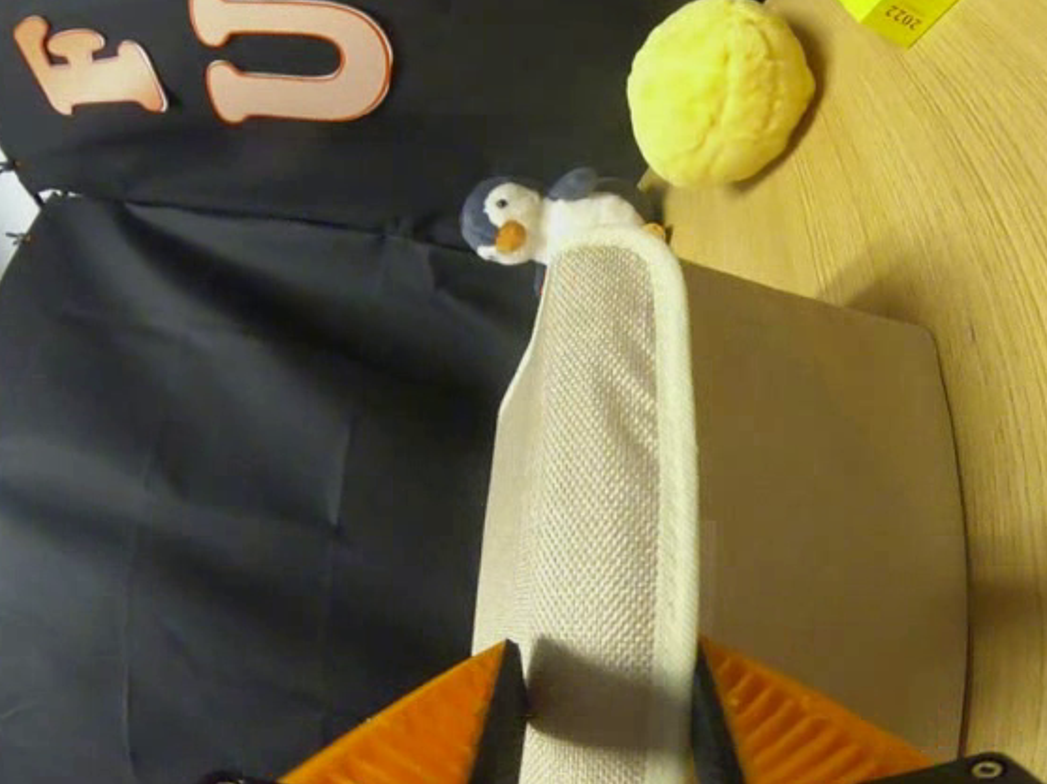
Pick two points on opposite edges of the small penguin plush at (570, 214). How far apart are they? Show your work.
Real span ≈ 18.5 cm
Endpoints: (461, 227), (640, 207)
Span in pixels = √((640 - 461)² + (227 - 207)²) = 180 px
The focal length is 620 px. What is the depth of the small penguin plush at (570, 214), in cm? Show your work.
Depth = focal length × real span / span in pixels = 620 × 18.5 / 180 = 63.7 cm
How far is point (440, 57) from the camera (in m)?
0.678
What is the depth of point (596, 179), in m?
0.594
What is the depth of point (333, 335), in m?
1.076
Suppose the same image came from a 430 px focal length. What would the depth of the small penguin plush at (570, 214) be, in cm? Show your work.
Depth = focal length × real span / span in pixels = 430 × 18.5 / 180 = 44.2 cm
